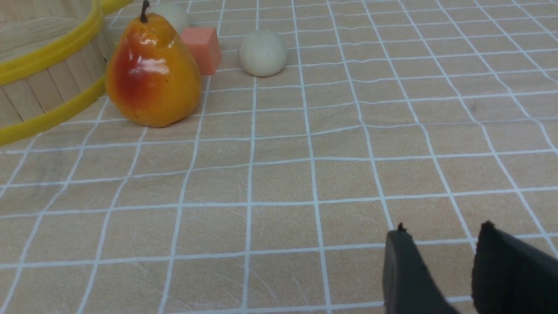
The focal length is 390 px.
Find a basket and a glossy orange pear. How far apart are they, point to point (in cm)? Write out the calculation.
Basket: at (57, 44), depth ~ 35.0 cm
Glossy orange pear: at (151, 77), depth ~ 32.2 cm
Gap across the image ~ 9.9 cm
Depth gap = 35.0 - 32.2 = 2.8 cm
Total distance = sqrt(gap across the image**2 + depth gap**2) = sqrt(9.9**2 + 2.8**2) = 10.3 cm
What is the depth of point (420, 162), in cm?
31.2
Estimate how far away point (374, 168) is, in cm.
30.9
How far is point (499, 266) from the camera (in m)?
0.095
